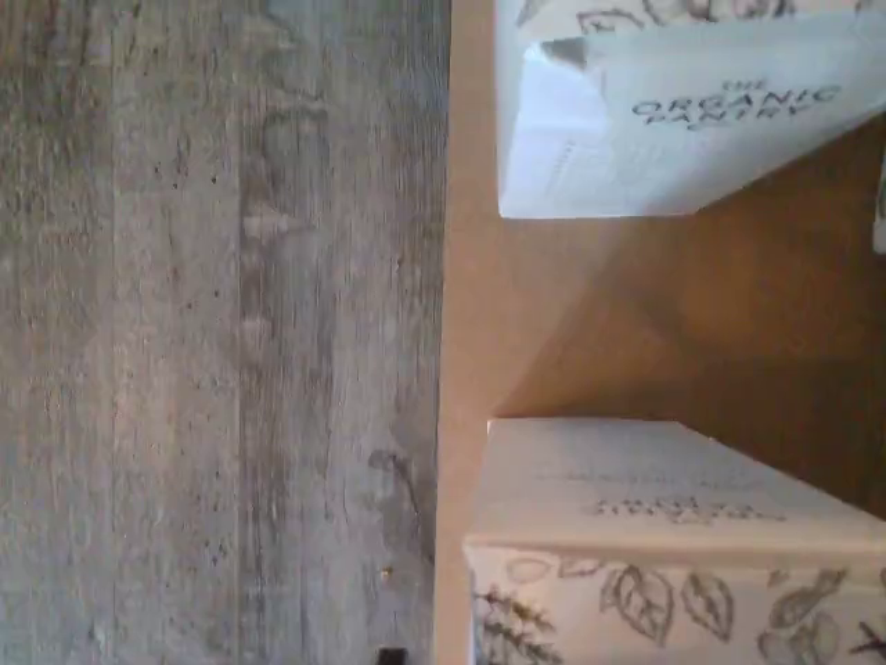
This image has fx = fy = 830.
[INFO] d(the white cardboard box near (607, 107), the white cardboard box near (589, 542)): 6.6 cm
